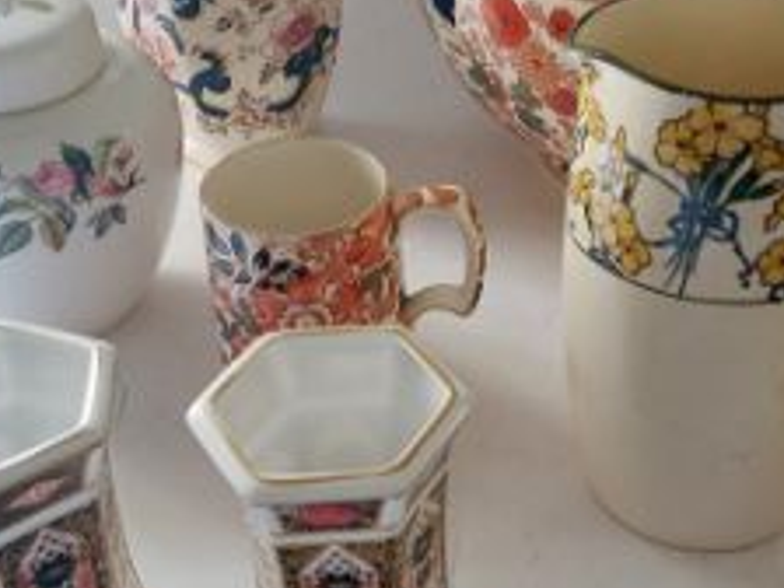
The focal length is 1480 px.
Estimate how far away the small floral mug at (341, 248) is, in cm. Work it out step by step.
Edge pixels: (202, 242), (486, 242)
Physical size ≈ 11.7 cm
Apparent size = 486 − 202 = 284 px
Depth = focal length × physical size ÷ apparent size = 1480 × 11.7 ÷ 284 = 61.0 cm
